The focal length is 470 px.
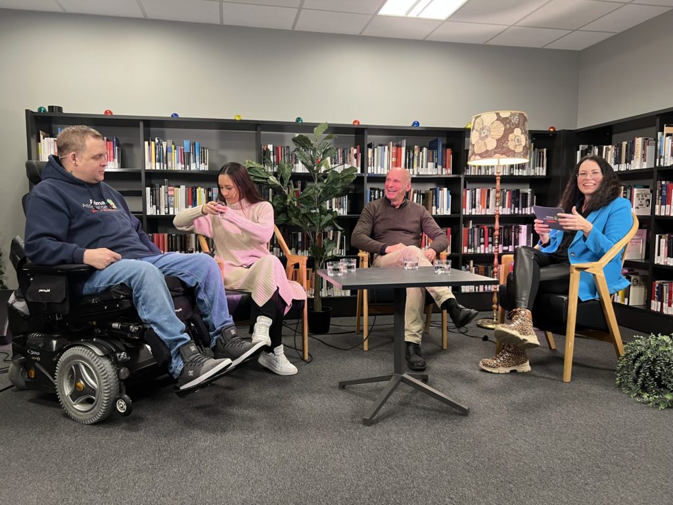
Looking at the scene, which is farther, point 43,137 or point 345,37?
point 345,37

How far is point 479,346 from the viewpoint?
316cm

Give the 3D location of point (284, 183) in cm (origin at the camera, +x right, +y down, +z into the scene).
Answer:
(-41, -54, 366)

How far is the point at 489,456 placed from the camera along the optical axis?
5.48ft

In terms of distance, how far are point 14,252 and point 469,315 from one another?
2.25 metres

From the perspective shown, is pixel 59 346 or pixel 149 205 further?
pixel 149 205

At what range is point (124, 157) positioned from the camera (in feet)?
13.4

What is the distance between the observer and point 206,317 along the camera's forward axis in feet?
7.37

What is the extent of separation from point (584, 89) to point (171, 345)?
191 inches

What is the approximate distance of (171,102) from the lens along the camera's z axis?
4188 mm

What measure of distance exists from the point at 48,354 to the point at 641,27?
512cm

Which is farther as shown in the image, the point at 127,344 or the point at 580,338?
the point at 580,338

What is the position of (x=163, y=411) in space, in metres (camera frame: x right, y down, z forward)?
(-0.77, 0.71, 2.08)

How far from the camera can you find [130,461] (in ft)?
5.36

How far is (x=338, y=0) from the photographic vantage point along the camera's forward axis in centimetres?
371

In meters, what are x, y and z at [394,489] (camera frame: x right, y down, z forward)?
(0.18, 0.74, 1.46)

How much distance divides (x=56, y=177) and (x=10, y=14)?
9.22 feet

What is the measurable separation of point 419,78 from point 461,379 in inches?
127

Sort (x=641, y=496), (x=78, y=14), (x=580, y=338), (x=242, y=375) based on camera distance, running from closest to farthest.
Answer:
(x=641, y=496) < (x=242, y=375) < (x=580, y=338) < (x=78, y=14)

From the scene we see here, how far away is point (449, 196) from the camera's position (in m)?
4.45

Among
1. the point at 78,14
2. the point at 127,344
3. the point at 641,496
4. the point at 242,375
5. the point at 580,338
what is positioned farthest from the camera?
the point at 78,14

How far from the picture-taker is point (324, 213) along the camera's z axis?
3592 millimetres

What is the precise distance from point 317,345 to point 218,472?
1657 mm
